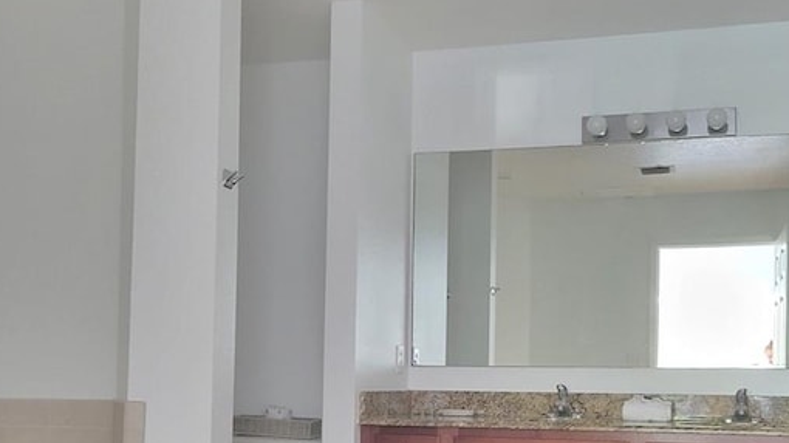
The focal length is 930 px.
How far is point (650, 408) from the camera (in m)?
3.389
